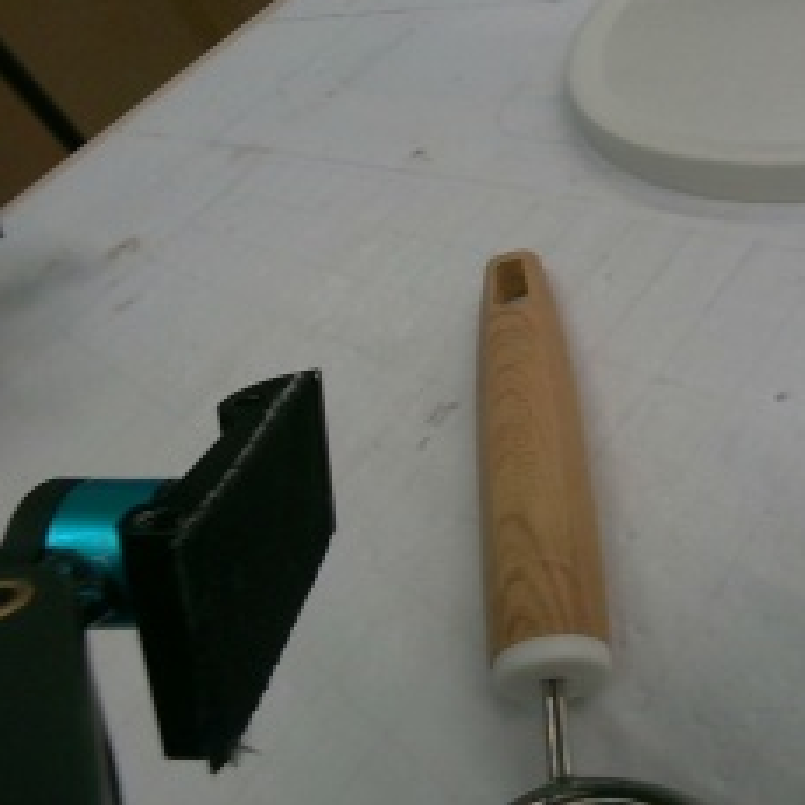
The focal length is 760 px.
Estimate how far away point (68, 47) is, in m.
1.665
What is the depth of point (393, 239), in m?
0.263
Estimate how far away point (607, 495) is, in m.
0.160
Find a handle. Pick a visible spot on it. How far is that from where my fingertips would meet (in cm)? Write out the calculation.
Where the fingertips would meet: pixel (573, 432), depth ~ 11.2 cm
Handle: pixel (544, 544), depth ~ 13.6 cm
Ahead = object depth - fingertip depth = 13.6 - 11.2 = 2.4 cm
Right of the fingertips ~ -0.3 cm
Down from the fingertips ~ 2.1 cm
Total distance = sqrt(ahead**2 + right**2 + down**2) = sqrt(2.4**2 + (-0.3)**2 + 2.1**2) = 3.2 cm
